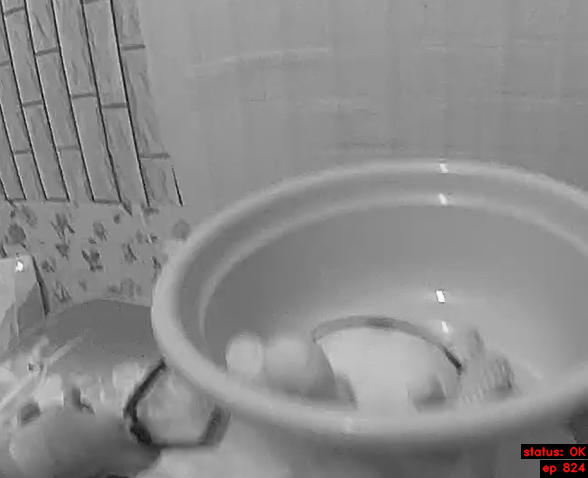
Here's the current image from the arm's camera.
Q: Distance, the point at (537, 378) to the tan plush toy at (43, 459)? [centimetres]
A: 28.3cm
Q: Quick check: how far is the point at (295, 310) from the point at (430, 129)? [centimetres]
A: 44.0cm
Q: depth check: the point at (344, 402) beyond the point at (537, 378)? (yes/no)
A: no
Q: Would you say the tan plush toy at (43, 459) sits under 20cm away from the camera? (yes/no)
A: no
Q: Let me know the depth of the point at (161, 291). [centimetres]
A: 27.5cm
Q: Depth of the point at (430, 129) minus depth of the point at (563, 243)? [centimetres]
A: 41.6cm
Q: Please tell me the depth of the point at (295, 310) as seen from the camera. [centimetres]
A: 37.4cm
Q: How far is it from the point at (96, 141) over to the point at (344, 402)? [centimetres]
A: 90.0cm
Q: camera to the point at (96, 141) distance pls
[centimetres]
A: 97.3cm
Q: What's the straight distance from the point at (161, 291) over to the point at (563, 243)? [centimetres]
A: 23.3cm
